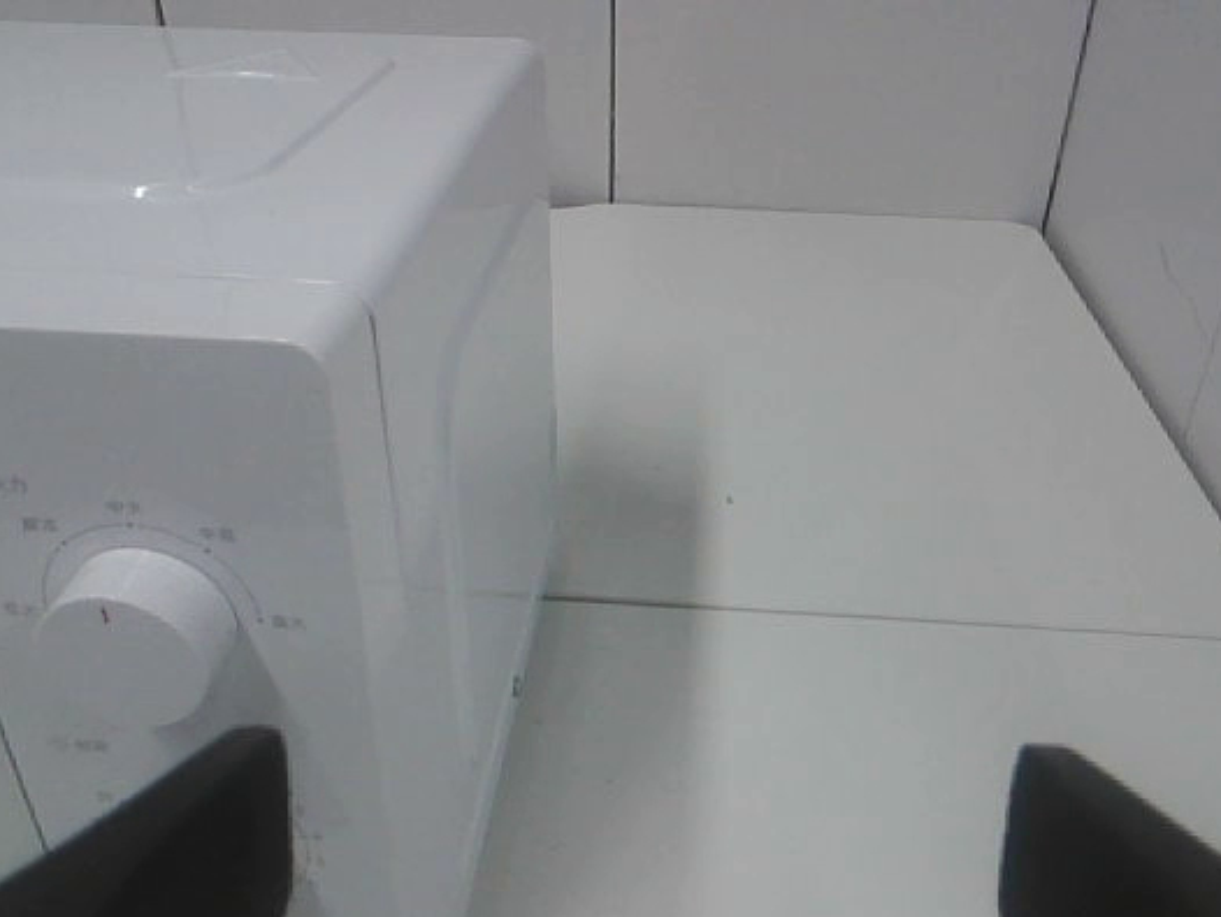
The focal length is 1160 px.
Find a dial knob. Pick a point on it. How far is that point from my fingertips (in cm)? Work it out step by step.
Where the fingertips would meet: at (662, 816), depth ≈ 12.0 cm
Dial knob: at (135, 639), depth ≈ 24.6 cm
Ahead = object depth - fingertip depth = 24.6 - 12.0 = 12.6 cm
Right of the fingertips ≈ -11.0 cm
Down from the fingertips ≈ -0.5 cm
Total distance = √(ahead² + right² + down²) = √(12.6² + (-11.0)² + (-0.5)²) = 16.7 cm
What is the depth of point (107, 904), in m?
0.081
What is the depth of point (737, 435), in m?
0.709
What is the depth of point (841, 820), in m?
0.455
